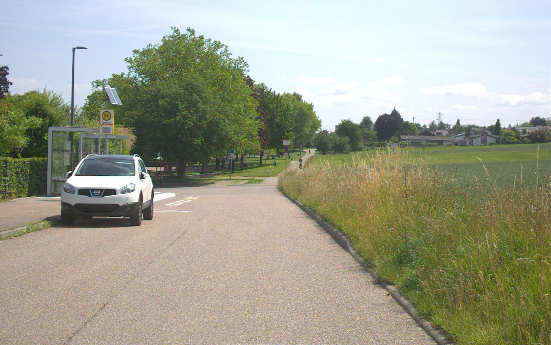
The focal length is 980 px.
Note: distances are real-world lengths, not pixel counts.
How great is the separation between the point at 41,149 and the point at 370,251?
29628mm

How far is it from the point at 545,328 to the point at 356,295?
4621 millimetres

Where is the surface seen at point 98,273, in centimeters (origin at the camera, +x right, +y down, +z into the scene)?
(-226, 134, 1269)

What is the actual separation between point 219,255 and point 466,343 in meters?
8.10

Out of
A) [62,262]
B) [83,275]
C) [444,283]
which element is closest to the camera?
[444,283]

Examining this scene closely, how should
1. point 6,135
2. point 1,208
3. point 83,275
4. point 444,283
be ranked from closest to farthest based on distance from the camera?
point 444,283 → point 83,275 → point 1,208 → point 6,135

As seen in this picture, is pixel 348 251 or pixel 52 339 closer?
pixel 52 339

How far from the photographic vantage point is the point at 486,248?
929 centimetres

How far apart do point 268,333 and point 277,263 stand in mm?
5726

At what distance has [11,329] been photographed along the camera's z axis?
855 centimetres

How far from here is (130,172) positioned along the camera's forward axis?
74.1 ft

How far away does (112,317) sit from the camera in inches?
368

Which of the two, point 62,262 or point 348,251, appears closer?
point 62,262

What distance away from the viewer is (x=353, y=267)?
44.7ft

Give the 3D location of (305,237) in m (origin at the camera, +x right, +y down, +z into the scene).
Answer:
(0.61, 1.31, 18.89)

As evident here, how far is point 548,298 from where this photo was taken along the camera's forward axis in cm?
692

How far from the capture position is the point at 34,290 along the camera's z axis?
11.1 m

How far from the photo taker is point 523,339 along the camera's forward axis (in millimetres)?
6614

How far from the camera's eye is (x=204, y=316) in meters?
9.26

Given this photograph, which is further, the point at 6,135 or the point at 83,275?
the point at 6,135

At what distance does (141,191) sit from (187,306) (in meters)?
12.2

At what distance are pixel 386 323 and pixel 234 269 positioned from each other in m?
4.64

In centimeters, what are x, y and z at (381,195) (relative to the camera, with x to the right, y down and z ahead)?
(178, 43, 1626)
